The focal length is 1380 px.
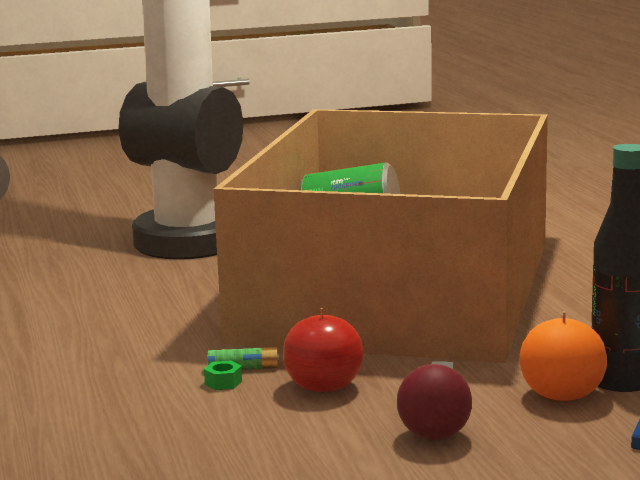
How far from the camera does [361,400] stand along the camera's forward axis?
131.1 centimetres

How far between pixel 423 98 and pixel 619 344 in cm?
133.0

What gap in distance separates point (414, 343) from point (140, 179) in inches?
33.58

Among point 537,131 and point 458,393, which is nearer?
point 458,393

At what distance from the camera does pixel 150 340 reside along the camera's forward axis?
147.9 cm

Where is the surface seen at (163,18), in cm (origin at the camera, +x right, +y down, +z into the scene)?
(-19.2, -27.1, 169.0)

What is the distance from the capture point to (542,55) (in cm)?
311.7

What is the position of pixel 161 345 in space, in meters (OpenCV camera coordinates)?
(-0.168, 0.112, 1.464)

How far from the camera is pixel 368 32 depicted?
2.510 metres

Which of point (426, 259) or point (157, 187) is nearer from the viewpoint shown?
point (426, 259)

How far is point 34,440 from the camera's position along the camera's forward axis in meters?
1.247

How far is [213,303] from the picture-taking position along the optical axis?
158.6cm

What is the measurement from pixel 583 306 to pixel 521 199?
16.1cm

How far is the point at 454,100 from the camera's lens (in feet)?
8.728

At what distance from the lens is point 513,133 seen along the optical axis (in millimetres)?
1718

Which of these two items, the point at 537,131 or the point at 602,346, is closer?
the point at 602,346

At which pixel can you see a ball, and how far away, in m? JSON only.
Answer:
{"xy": [434, 401], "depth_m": 1.187}

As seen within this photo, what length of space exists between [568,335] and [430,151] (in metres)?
0.534
